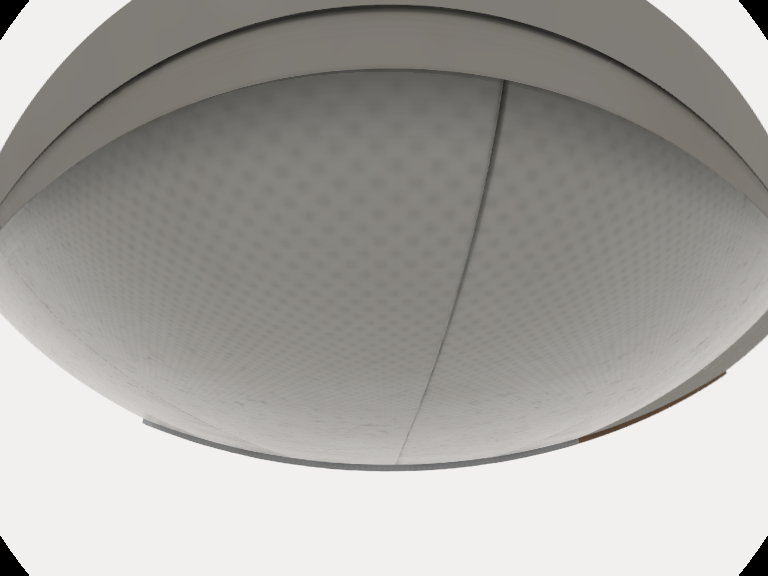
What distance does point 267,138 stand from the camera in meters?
0.118

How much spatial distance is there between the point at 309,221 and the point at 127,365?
0.667 metres

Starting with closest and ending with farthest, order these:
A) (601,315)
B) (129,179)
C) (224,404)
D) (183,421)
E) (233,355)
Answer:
(129,179) → (601,315) → (233,355) → (224,404) → (183,421)

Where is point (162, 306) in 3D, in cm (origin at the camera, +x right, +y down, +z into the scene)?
(-24.5, 2.0, 23.6)

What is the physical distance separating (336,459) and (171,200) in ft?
5.840

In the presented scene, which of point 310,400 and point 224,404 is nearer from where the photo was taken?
point 310,400

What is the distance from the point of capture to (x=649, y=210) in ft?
0.443

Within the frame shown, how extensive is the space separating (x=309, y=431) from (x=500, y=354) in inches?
24.66

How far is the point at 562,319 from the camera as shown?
0.244 metres

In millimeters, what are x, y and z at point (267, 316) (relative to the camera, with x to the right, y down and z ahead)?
(-109, 27, 241)

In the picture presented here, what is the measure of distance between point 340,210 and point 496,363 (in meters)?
0.272

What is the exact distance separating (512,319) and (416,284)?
110 mm

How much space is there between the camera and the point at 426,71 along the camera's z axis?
9.5 centimetres

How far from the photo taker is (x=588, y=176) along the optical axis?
0.126 meters

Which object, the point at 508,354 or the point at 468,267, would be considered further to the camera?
the point at 508,354

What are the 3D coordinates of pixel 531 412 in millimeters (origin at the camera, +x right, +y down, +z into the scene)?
(366, 309, 567)

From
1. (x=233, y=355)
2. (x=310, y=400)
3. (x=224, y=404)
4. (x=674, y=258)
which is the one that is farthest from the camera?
(x=224, y=404)

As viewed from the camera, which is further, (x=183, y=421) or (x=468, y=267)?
(x=183, y=421)

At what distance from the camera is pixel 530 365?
0.330 metres

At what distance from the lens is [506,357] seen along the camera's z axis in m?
0.306

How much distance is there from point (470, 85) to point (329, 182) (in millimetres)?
89

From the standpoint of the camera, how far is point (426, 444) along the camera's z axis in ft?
2.824

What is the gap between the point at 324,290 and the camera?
0.211 m
